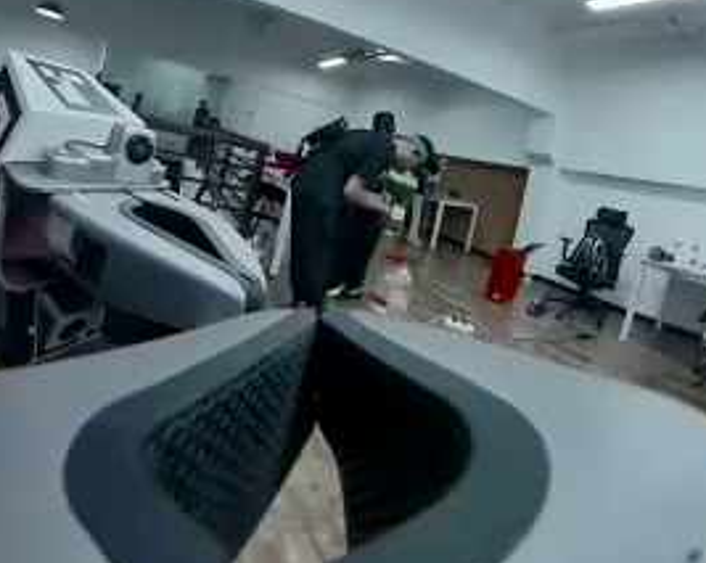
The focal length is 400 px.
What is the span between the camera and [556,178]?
5.849 m

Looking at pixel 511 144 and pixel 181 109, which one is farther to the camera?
pixel 511 144

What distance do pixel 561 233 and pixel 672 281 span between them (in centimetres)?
185.2

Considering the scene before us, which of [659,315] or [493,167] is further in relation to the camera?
[493,167]

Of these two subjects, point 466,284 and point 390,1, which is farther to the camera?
point 466,284

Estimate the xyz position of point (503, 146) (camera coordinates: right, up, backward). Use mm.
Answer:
(2522, 2058, -6122)

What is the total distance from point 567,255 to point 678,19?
3.611m

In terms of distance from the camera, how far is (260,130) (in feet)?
16.262

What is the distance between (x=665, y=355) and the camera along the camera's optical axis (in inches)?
147.85

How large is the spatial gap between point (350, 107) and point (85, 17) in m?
3.818

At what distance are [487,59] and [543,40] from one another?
4.135 ft

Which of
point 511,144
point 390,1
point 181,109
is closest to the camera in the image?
point 390,1

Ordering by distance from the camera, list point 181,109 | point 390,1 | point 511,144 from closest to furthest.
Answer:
point 390,1 < point 181,109 < point 511,144

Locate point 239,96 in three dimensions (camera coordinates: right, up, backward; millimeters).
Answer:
(-1509, 2326, -4661)

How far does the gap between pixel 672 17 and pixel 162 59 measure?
658.3 cm

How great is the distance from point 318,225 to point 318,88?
3.030m

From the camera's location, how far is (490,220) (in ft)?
21.278

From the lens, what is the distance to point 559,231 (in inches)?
234.13

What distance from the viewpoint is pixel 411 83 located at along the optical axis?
556.8cm

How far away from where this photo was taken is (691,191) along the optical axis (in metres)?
4.229

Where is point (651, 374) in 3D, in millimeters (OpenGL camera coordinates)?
(2568, -1008, -3316)

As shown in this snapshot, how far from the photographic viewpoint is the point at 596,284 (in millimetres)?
4708

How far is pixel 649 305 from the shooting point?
4.723 metres
